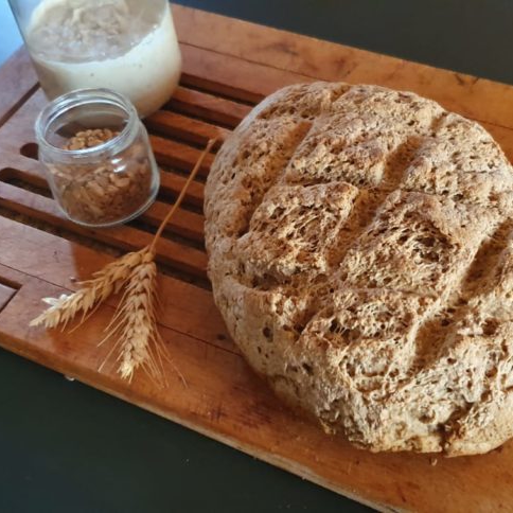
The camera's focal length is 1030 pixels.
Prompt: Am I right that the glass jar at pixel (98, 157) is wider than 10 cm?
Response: no

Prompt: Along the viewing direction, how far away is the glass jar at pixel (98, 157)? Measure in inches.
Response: The glass jar at pixel (98, 157) sits about 22.9 in away.

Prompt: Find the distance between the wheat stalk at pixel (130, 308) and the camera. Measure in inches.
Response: About 21.8 in.

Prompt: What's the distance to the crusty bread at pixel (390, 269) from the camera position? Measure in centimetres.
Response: That's 49.1 cm.

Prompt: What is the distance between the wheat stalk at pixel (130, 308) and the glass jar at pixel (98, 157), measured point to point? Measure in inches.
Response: That's roughly 3.6 in.

